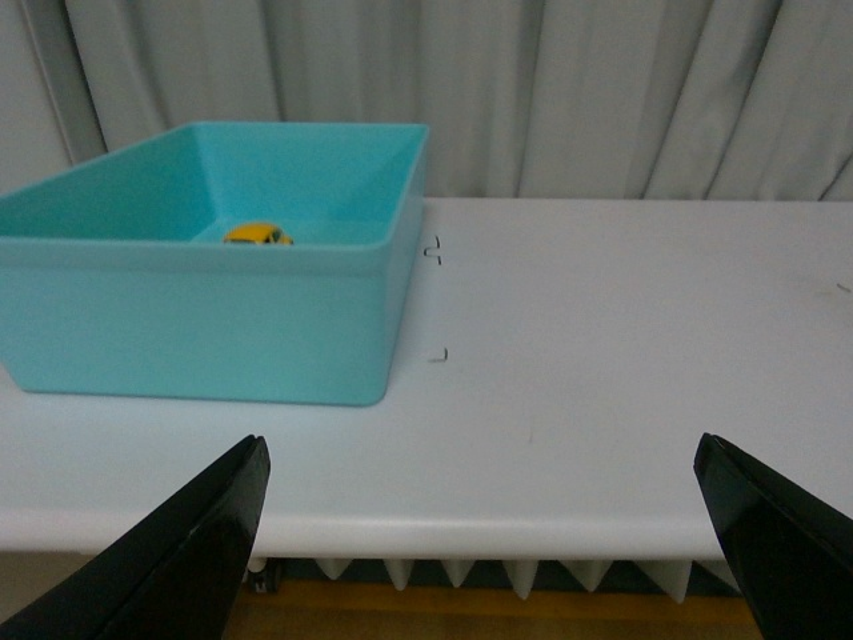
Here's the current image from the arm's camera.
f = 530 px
<question>What left-right shift would put the TCP in line with the teal bin located at x=128, y=300?</question>
<answer>17.5 centimetres left</answer>
<question>How far is the teal bin located at x=128, y=300 from where the picture was taken?</question>
<answer>29.6 centimetres</answer>
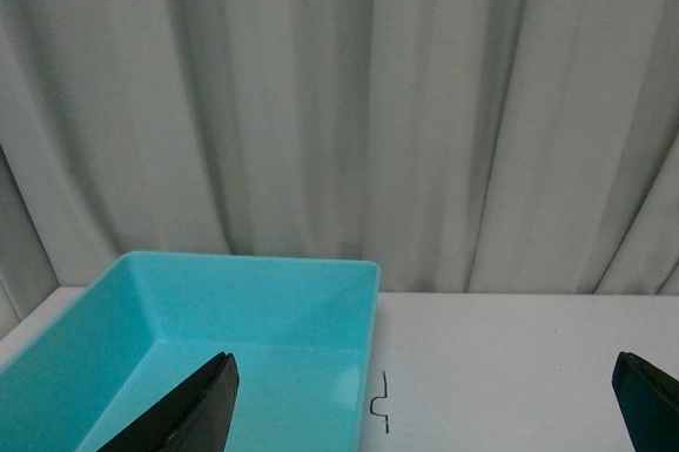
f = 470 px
<question>What left-right shift would put the TCP in line with the turquoise bin located at x=294, y=318?</question>
<answer>8.9 centimetres left</answer>
<question>How far is the turquoise bin located at x=294, y=318 from where the picture was taken?</question>
<answer>46.4 centimetres</answer>
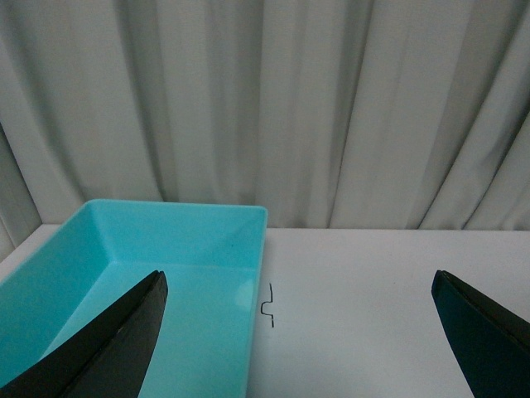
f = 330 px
<question>What left-right shift would put the TCP in line with the turquoise bin located at x=207, y=246?</question>
<answer>8.9 centimetres left</answer>
<question>How far is the turquoise bin located at x=207, y=246 from where the picture was taken?</question>
<answer>46.5 centimetres</answer>
